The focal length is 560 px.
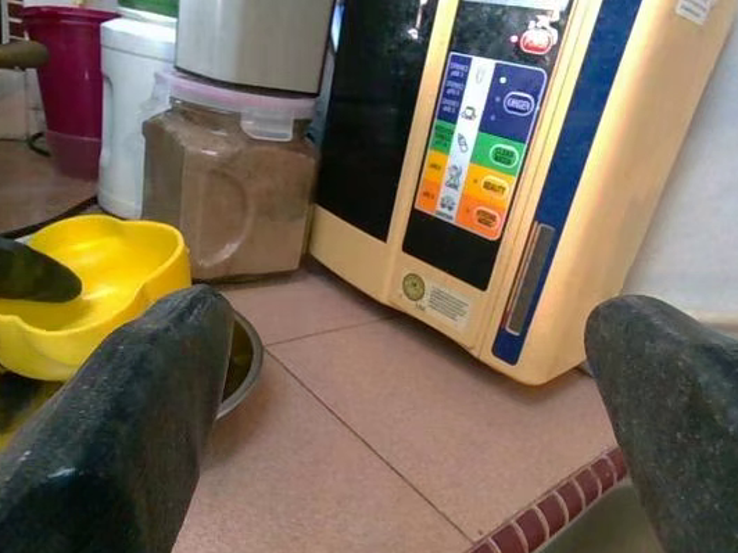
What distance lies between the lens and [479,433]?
0.33 metres

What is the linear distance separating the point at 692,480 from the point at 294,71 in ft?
1.31

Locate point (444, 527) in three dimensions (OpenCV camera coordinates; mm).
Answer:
(34, 115, 255)

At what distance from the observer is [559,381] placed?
397 mm

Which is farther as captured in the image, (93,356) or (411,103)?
(411,103)

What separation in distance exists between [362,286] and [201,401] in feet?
1.11

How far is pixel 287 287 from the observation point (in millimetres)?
448

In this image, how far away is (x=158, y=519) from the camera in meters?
0.07

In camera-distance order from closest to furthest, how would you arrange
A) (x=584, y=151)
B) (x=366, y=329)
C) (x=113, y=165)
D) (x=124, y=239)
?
(x=584, y=151), (x=124, y=239), (x=366, y=329), (x=113, y=165)

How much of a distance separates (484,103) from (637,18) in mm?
88

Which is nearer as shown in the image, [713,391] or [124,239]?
[713,391]

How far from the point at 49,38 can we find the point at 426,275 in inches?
17.85

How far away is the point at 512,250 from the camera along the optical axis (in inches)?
13.00

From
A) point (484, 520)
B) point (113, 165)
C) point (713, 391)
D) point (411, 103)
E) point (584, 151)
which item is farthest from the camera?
point (113, 165)

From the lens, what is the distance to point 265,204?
1.341 ft

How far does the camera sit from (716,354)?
73 millimetres

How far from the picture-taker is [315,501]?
252mm

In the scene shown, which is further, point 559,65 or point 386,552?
point 559,65

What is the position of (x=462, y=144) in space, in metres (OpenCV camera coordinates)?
(0.057, -0.081, 0.343)

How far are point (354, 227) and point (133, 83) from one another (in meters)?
0.23

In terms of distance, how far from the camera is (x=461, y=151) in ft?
1.13

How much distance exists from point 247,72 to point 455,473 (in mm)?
297

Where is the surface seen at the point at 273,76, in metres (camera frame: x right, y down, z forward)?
(-0.070, -0.146, 0.406)
